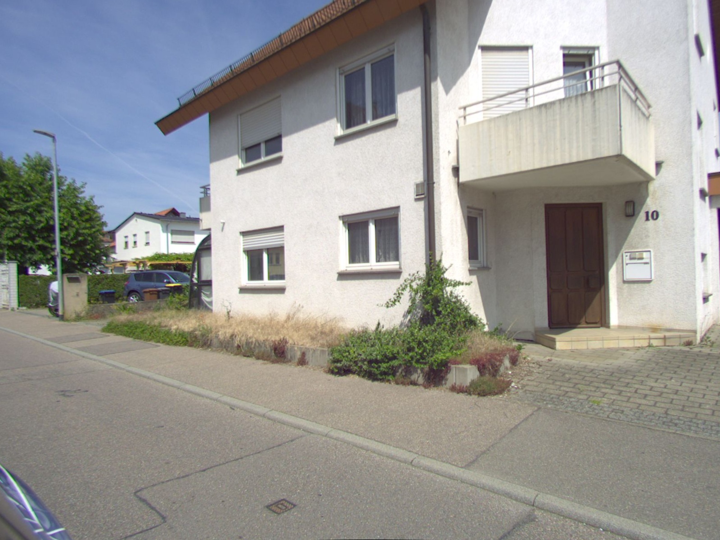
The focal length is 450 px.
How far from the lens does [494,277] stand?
7979 millimetres

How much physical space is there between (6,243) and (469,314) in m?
26.1

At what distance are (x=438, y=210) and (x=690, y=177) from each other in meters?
4.00

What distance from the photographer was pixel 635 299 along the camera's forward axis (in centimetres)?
737

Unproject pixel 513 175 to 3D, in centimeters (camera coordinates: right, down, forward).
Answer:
(236, -141, 684)

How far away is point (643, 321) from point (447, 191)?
3.92 m

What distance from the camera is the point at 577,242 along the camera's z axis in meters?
7.68

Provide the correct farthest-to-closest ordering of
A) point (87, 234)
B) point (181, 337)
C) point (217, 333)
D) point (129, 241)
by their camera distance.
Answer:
point (129, 241), point (87, 234), point (181, 337), point (217, 333)

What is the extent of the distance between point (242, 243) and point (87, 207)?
2134 cm

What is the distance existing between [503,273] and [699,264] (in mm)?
2934

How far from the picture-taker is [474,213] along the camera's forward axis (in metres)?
7.75

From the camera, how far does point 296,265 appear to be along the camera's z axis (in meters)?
9.09

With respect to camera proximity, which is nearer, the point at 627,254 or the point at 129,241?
the point at 627,254

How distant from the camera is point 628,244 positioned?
7.41 m

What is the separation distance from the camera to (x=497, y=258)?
26.2 ft

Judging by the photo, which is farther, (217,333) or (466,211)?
(217,333)

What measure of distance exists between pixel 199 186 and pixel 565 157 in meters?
9.89

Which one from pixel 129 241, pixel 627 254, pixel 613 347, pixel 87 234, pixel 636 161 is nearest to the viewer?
pixel 636 161

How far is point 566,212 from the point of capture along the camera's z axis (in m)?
7.66

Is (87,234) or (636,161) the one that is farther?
(87,234)

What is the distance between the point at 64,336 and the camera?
39.2 feet

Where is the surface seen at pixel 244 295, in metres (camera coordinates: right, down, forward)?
(-2.63, 0.57, 10.37)

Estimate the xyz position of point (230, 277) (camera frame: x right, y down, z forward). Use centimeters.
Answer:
(-307, 18, 1080)
